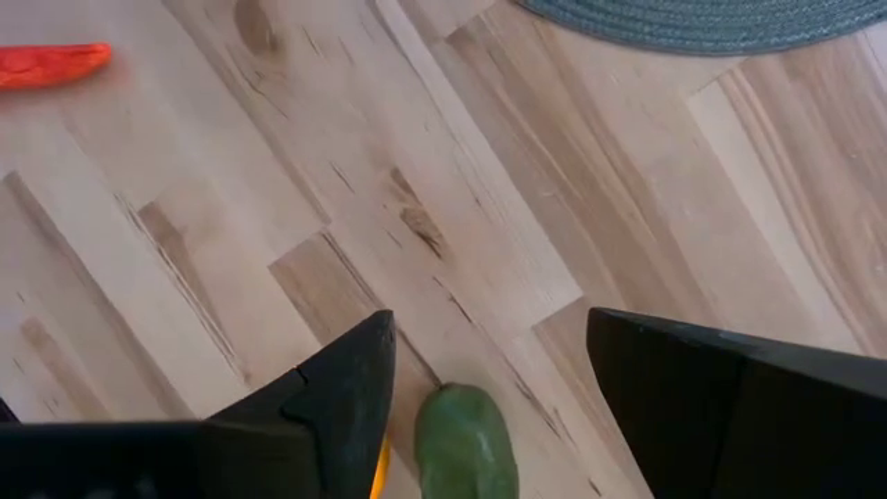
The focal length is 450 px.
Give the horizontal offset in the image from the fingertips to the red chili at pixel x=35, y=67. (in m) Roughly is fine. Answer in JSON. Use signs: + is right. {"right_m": -0.22}
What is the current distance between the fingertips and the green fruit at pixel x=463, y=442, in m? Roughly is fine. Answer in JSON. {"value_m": 0.11}
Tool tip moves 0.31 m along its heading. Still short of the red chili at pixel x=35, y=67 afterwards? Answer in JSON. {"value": false}
